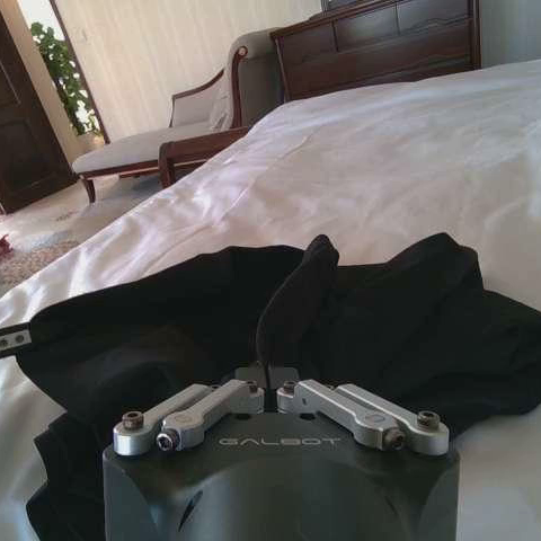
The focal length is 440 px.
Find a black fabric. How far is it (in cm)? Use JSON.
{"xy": [409, 327], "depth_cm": 28.4}
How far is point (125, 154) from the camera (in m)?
3.417
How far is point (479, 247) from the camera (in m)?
0.394
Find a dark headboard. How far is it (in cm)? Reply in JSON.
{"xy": [372, 42], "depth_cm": 251.6}
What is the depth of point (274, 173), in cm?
74.7
